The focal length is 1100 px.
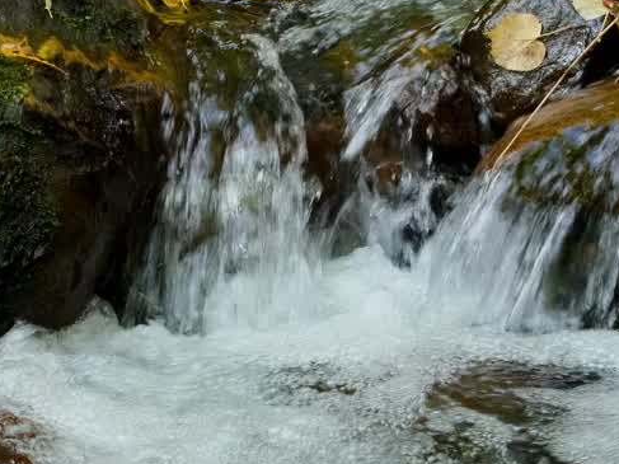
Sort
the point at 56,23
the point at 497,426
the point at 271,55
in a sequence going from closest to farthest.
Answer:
the point at 497,426, the point at 56,23, the point at 271,55

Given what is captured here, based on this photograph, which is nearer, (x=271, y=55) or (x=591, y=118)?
(x=591, y=118)

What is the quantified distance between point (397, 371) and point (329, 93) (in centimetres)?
134

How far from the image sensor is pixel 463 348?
3.39 meters

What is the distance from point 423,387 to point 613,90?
1.30 m

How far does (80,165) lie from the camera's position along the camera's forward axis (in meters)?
3.22

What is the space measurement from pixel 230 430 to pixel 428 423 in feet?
1.70

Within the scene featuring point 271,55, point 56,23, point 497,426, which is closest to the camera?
point 497,426

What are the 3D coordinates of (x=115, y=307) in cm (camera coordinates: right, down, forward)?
(-64, 25, 359)

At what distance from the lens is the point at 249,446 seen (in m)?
2.83

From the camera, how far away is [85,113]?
330 centimetres

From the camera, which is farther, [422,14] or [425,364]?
[422,14]

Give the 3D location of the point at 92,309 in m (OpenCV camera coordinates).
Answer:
(-0.70, 0.25, 3.52)

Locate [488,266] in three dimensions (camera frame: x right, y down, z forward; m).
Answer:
(0.57, 0.11, 3.61)

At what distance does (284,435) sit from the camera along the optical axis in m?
2.89

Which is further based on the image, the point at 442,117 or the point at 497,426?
the point at 442,117

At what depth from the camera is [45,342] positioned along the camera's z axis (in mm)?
3295

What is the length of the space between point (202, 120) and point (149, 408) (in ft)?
3.83

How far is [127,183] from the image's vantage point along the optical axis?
3466 millimetres

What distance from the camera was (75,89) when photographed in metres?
3.32

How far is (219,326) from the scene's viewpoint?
3.67 metres

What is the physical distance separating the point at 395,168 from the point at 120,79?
1052 millimetres

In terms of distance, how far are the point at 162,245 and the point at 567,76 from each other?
153cm
